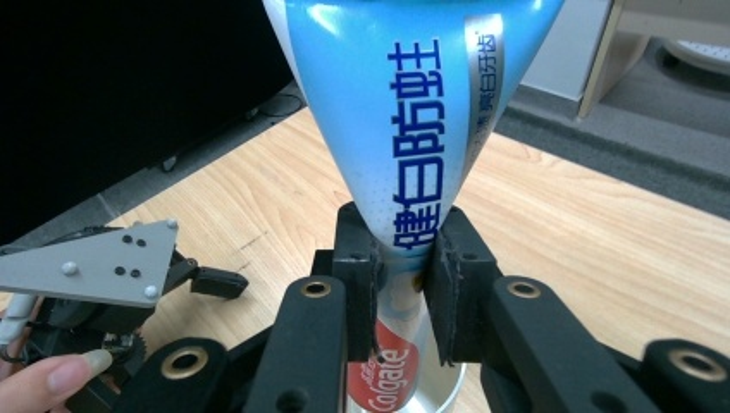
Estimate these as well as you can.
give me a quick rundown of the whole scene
A black gripper is holding a Colgate toothpaste tube upright over a table, with a round container behind its lower end. On the left there's another mechanical part with a grey plate, and a person's fingers are visible near it. The floor beyond the table is grey.
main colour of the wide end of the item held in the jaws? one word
Blue
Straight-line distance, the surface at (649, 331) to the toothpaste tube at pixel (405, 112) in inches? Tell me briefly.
It comes to 11.3 in.
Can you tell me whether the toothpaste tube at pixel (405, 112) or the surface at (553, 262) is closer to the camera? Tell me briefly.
That would be the toothpaste tube at pixel (405, 112).
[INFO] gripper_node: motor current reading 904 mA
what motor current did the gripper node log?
The gripper node logged a motor current of 904 mA.
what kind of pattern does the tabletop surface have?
Light wood grain
